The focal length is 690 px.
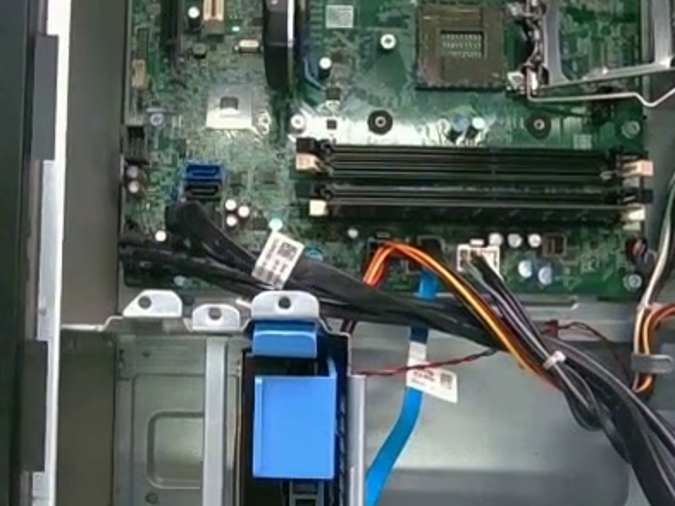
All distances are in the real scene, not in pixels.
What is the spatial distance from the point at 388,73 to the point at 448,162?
2.05 inches

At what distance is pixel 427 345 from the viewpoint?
278mm

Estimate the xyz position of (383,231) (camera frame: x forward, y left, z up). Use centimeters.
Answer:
(31.7, -2.0, 0.9)

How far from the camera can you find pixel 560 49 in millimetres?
338

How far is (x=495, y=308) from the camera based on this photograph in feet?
0.897

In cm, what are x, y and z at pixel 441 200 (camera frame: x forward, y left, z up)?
(30.7, -4.5, 2.3)

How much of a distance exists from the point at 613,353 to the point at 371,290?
0.144 meters

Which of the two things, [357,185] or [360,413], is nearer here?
[360,413]

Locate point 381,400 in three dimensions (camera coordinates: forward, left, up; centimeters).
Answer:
(32.4, -2.1, -7.0)

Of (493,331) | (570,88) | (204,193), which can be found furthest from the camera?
(570,88)

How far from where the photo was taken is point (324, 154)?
1.021 feet

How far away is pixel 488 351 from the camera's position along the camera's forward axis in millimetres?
279

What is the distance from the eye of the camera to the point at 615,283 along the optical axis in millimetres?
328

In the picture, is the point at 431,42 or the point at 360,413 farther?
the point at 431,42

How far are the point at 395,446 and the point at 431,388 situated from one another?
28 millimetres

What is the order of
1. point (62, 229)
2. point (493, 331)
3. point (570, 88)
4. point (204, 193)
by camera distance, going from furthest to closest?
point (570, 88) > point (204, 193) > point (493, 331) > point (62, 229)

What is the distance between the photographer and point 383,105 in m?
0.330

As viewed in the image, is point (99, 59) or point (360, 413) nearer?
point (360, 413)

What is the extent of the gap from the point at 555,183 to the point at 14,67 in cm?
24.1

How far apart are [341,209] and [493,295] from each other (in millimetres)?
73

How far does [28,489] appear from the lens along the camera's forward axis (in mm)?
154

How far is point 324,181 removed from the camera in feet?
1.039

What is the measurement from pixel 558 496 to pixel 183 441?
183 millimetres
